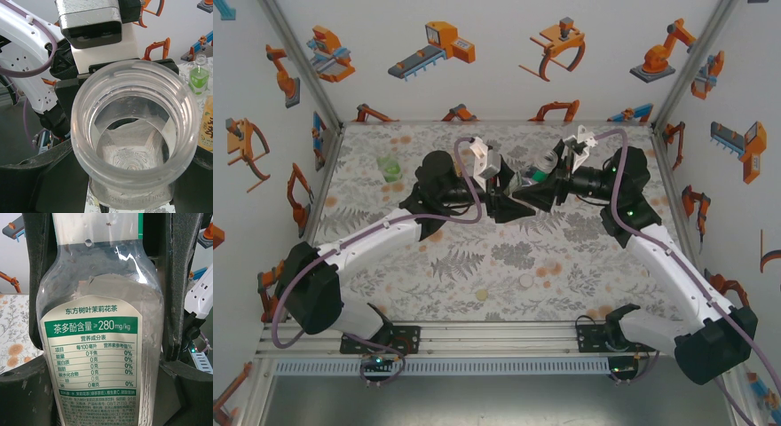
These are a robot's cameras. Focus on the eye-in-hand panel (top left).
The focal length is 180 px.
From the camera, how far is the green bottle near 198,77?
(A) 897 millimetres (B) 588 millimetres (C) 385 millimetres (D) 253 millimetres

(B) 588 millimetres

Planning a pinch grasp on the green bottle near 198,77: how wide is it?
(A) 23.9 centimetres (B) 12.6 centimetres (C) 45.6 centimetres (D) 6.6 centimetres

(D) 6.6 centimetres

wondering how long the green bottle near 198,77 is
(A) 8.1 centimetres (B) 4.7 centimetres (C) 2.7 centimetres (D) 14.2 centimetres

(D) 14.2 centimetres

